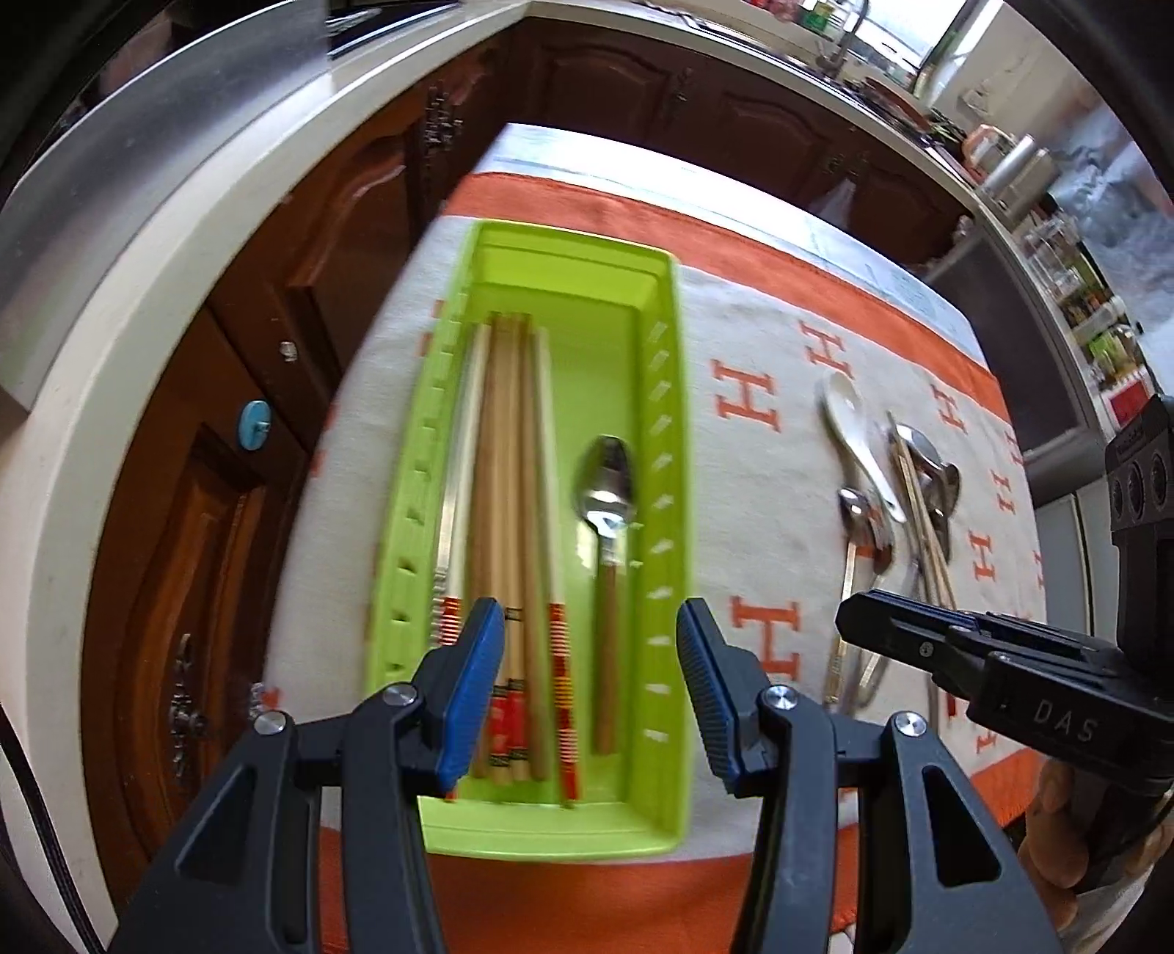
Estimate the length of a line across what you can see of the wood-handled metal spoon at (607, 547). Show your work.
Physical size ≈ 13.2 cm
Endpoints: (601, 436), (617, 715)
Apparent size = √((617 − 601)² + (715 − 436)²) = 279 px
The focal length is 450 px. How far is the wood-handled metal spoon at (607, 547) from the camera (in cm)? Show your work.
Distance = focal length × physical size / apparent size = 450 × 13.2 / 279 = 21.3 cm
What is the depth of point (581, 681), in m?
0.19
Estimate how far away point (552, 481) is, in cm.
21.4
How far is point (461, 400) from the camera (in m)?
0.22
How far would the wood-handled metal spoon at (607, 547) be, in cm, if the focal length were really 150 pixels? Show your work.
Distance = focal length × physical size / apparent size = 150 × 13.2 / 279 = 7.1 cm
